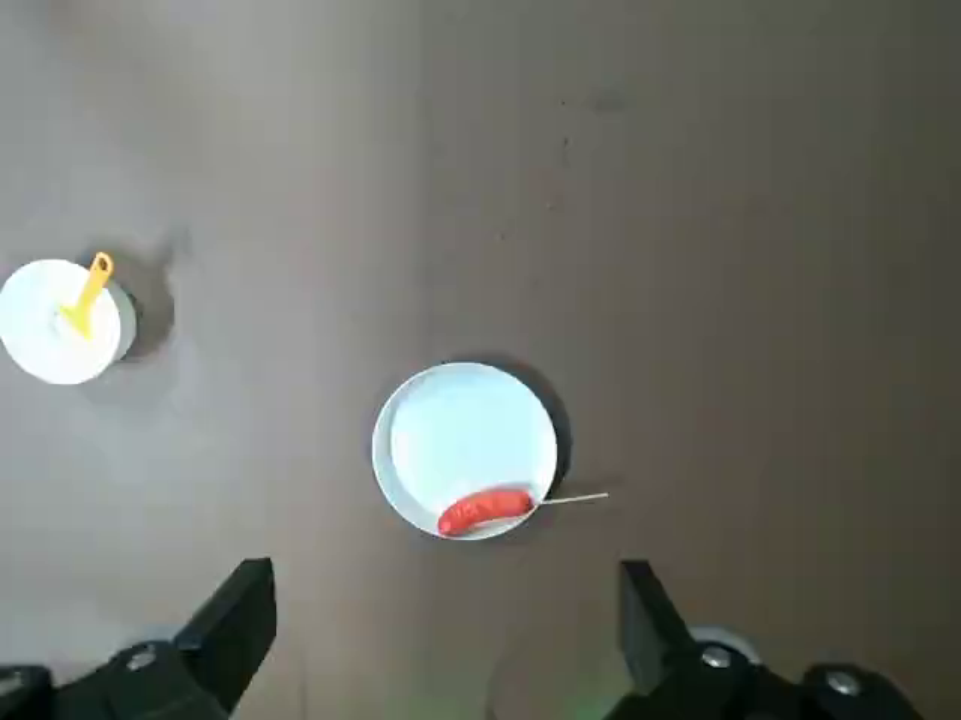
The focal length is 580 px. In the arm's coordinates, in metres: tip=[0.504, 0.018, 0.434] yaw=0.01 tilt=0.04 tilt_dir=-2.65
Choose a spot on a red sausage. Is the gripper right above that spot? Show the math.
Red sausage: at (485, 506)
Going straight down, the gripper lands at: (492, 358)
Error right in the picture ≈ -0.006 m
Error up in the picture ≈ -0.144 m
Picture right, in the arm's axes = (cos(yaw), sin(yaw)) = (cos(0.01), sin(0.01)) = (1.000, 0.010)
Picture up, in the arm's axes = (-sin(yaw), cos(yaw)) = (-0.010, 1.000)
Move = error right * picture right + error up * picture up = -0.006 * (1.000, 0.010) + (-0.144) * (-0.010, 1.000) = (-0.005, -0.144) m
New position = tip + move = (0.504, 0.018) + (-0.005, -0.144) = (0.499, -0.126) m
Length of the move = sqrt((-0.005)^2 + (-0.144)^2) = 0.144 m
Lined up (within 0.02 m)? 0.144 >= 0.02, so no
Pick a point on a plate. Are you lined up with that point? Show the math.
Plate: at (461, 431)
Going straight down, the gripper lands at: (492, 358)
Error right in the picture ≈ -0.032 m
Error up in the picture ≈ -0.074 m
Picture right, in the arm's axes = (cos(yaw), sin(yaw)) = (cos(0.01), sin(0.01)) = (1.000, 0.010)
Picture up, in the arm's axes = (-sin(yaw), cos(yaw)) = (-0.010, 1.000)
Move = error right * picture right + error up * picture up = -0.032 * (1.000, 0.010) + (-0.074) * (-0.010, 1.000) = (-0.031, -0.074) m
New position = tip + move = (0.504, 0.018) + (-0.031, -0.074) = (0.473, -0.056) m
Length of the move = sqrt((-0.031)^2 + (-0.074)^2) = 0.080 m
Lined up (within 0.02 m)? 0.080 >= 0.02, so no
